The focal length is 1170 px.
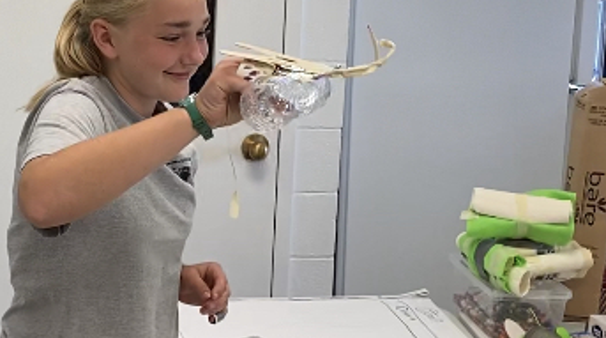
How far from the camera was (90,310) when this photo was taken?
167 centimetres

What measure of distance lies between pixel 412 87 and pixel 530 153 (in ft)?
1.53

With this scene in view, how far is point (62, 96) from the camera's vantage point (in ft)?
5.41

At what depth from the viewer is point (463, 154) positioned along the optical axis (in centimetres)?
386

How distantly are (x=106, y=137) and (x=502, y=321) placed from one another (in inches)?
51.3

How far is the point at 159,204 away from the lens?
172cm

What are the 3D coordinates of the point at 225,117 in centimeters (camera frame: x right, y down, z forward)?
(-11, -7, 165)

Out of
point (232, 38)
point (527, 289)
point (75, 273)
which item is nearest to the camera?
point (75, 273)

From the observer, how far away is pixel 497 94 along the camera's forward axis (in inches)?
151

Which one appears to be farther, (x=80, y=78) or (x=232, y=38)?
(x=232, y=38)

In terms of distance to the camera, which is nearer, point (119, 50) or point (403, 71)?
point (119, 50)

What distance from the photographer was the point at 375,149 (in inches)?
149

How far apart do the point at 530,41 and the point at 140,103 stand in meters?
2.30

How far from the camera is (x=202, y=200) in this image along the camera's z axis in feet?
11.6

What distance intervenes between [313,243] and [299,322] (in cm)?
107

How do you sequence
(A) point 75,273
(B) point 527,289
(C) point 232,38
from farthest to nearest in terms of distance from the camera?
(C) point 232,38 > (B) point 527,289 > (A) point 75,273

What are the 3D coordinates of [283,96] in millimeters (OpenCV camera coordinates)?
(-28, -104, 1671)

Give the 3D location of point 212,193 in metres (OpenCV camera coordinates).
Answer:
(-0.27, 0.07, 3.54)

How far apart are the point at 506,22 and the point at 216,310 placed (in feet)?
6.81

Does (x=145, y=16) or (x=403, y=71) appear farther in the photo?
(x=403, y=71)

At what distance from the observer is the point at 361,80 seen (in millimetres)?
3747

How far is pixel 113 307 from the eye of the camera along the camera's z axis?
1.68 m

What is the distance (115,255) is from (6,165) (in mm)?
1809
